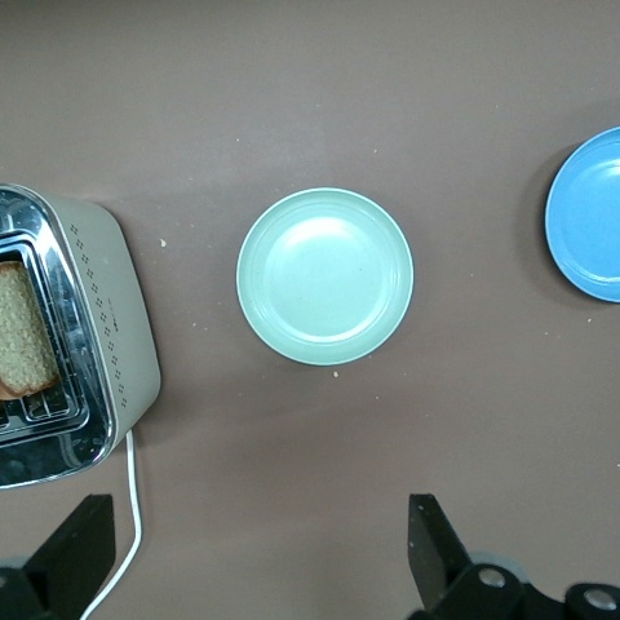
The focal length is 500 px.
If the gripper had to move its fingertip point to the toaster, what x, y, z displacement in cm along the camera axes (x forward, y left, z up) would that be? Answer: (25.3, 19.2, -3.7)
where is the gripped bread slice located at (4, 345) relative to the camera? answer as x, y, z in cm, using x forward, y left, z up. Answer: (37.9, 22.1, -2.3)
